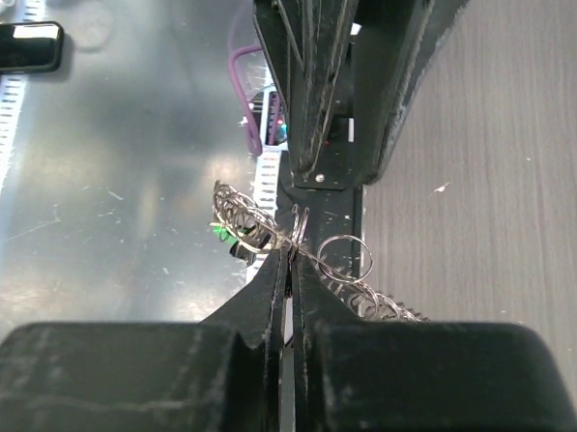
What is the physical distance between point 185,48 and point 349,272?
1.269 ft

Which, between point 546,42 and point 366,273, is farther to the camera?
point 546,42

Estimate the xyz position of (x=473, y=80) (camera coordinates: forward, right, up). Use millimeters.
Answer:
(517, 257, 188)

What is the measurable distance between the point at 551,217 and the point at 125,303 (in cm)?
54.3

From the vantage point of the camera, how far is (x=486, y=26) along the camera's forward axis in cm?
53.6

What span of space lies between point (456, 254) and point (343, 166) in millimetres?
179

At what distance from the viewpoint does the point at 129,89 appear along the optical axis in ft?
1.728

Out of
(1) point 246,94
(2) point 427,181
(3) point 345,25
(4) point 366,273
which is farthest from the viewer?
(1) point 246,94

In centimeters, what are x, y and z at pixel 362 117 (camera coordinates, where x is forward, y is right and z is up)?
(15.0, 3.0, 3.9)

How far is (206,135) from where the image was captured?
50.8 cm

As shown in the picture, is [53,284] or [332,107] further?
[53,284]

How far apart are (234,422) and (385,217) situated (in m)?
0.451

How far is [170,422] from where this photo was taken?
2.9 cm

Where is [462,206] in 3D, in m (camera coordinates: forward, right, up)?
(0.477, 0.222, 0.012)

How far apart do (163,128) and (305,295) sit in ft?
1.543

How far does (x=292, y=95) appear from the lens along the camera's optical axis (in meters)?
0.150

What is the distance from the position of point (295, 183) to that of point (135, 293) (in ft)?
0.782

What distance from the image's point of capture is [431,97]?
51.3 cm

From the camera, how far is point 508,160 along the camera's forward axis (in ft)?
1.605

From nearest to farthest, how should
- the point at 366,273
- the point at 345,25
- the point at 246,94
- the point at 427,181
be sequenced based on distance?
the point at 345,25, the point at 366,273, the point at 427,181, the point at 246,94

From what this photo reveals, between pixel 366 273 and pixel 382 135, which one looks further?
pixel 366 273

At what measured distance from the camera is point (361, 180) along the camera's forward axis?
15.1 centimetres

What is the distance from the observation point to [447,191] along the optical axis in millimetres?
482
